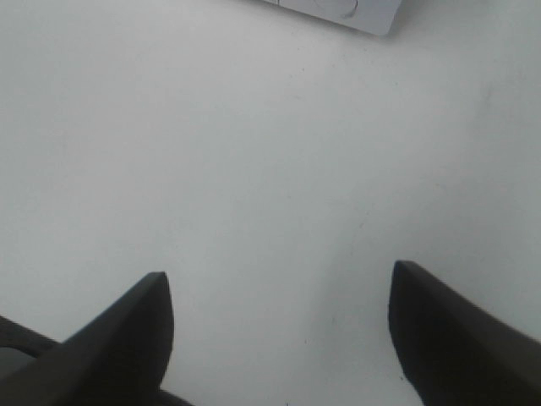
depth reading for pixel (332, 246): 31 centimetres
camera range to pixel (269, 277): 32 centimetres
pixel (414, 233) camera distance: 31 centimetres
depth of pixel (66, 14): 39 centimetres
